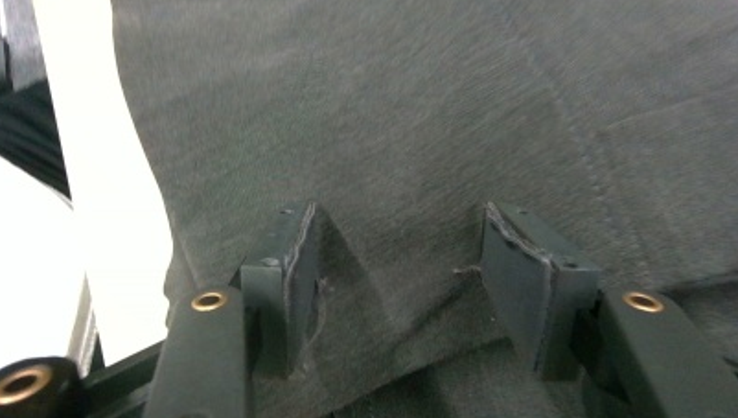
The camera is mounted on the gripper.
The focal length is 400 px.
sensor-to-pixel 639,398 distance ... 52 millimeters.
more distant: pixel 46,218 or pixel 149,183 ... Pixel 46,218.
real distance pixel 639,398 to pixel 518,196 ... 63 millimeters.
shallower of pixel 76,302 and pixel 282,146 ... Pixel 282,146.
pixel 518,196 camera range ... 108 millimeters.
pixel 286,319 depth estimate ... 68 millimeters.
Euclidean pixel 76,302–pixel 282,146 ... 148 millimeters.
